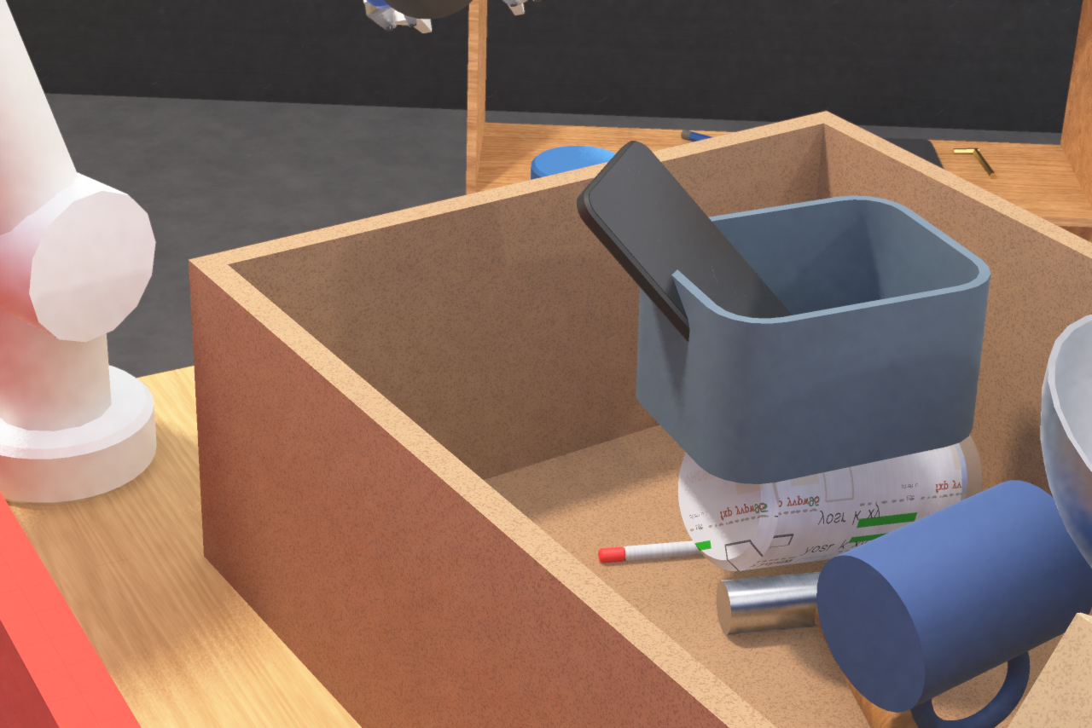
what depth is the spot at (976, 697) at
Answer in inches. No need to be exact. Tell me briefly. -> Its depth is about 40 inches.
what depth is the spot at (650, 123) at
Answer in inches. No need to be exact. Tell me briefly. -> Its depth is about 157 inches.
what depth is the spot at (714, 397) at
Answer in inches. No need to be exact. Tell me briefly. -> Its depth is about 38 inches.
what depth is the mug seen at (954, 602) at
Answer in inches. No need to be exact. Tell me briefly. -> Its depth is about 35 inches.
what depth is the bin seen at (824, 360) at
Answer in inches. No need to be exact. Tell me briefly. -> Its depth is about 38 inches.
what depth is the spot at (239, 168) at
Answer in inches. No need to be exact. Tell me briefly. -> Its depth is about 147 inches.
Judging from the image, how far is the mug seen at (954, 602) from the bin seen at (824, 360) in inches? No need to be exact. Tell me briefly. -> Roughly 5 inches in a straight line.
